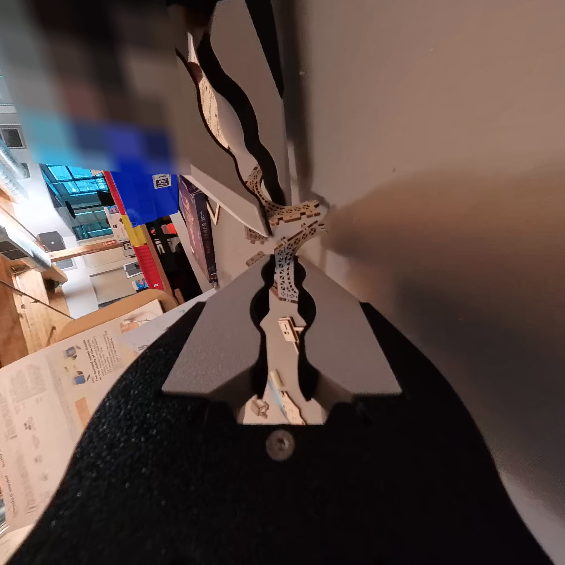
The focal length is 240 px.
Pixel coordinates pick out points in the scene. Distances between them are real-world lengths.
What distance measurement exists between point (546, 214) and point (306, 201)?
111mm

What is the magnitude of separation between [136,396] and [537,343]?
0.412 feet

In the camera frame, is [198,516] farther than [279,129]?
No

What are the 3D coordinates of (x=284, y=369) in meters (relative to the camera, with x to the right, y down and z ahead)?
(0.002, 0.111, 0.302)

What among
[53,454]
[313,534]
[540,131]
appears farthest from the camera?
[53,454]

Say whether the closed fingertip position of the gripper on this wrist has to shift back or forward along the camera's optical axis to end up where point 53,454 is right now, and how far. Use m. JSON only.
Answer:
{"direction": "forward", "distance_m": 0.279}

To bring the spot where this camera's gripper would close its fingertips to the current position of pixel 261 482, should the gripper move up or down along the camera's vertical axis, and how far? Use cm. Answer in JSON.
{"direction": "down", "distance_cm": 5.2}

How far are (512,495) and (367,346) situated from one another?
0.11 metres

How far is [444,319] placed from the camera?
0.341ft

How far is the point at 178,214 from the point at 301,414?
511 mm

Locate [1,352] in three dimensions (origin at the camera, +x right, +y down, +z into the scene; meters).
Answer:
(-4.828, 1.195, 4.070)

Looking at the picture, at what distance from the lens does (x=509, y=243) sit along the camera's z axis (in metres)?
0.08

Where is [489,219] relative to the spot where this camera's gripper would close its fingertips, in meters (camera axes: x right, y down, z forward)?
(0.069, -0.007, -0.073)

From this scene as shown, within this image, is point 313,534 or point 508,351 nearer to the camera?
point 313,534

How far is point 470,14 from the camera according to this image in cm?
6.8

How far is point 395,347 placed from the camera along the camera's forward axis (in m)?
0.08

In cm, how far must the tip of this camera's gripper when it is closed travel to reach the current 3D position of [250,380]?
9.4

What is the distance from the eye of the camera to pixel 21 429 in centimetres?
44.6

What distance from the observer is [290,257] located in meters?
0.14

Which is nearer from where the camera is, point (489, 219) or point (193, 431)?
point (193, 431)

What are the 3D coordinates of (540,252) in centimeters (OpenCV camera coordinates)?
(7.8, -0.9, 7.2)

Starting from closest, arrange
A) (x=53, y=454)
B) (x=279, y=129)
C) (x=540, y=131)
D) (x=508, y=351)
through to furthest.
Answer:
(x=540, y=131) → (x=508, y=351) → (x=279, y=129) → (x=53, y=454)

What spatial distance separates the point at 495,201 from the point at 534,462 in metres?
0.10

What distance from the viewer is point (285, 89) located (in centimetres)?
13.9

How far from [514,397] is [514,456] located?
2.9 cm

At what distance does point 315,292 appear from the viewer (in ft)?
0.34

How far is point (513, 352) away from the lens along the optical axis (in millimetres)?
86
